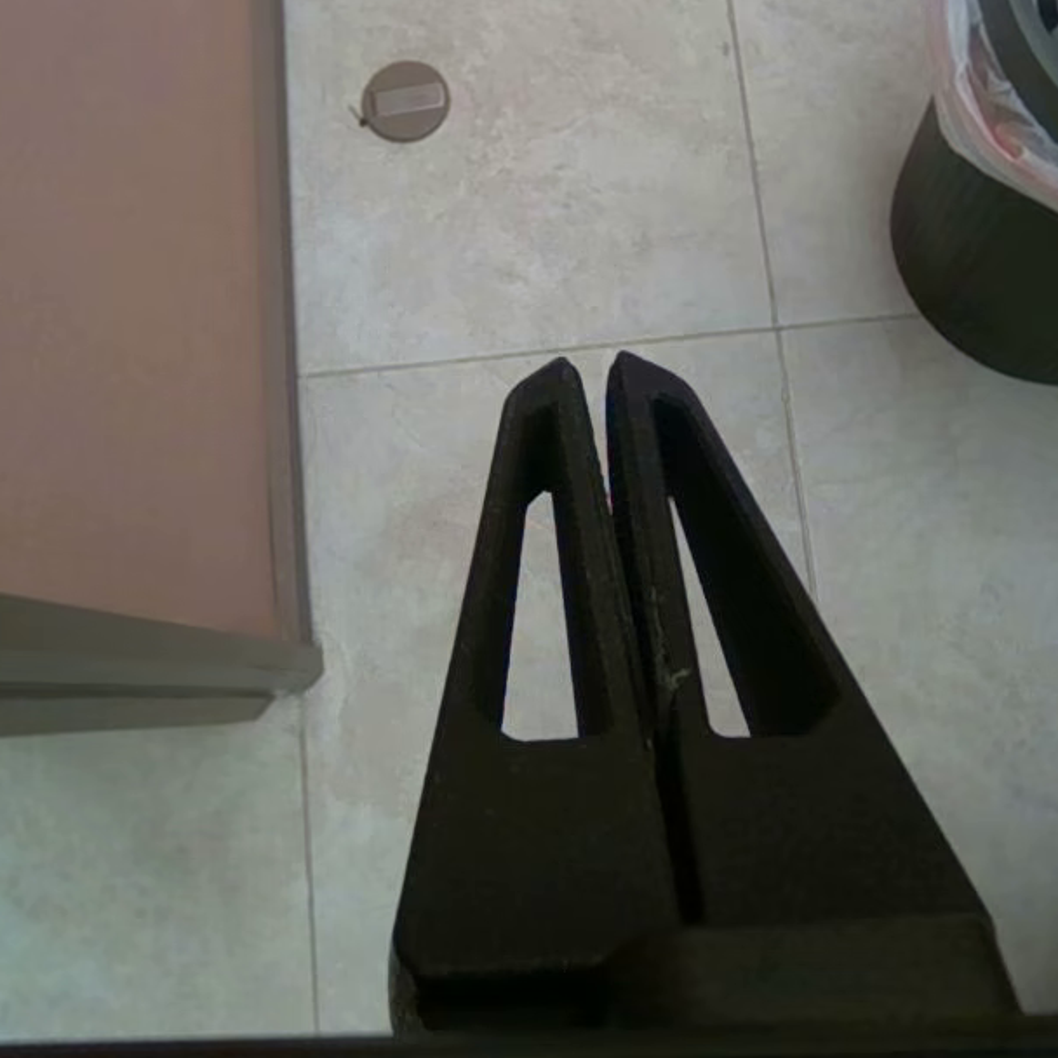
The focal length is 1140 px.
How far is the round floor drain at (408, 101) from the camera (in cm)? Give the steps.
True span ≈ 5.8 cm
Edge pixels: (362, 101), (448, 101)
Apparent span = 448 - 362 = 86 px
Distance = focal length × true span / apparent span = 1140 × 5.8 / 86 = 76.9 cm
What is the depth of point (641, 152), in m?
0.74
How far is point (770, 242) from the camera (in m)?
0.72
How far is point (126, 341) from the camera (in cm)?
45.8
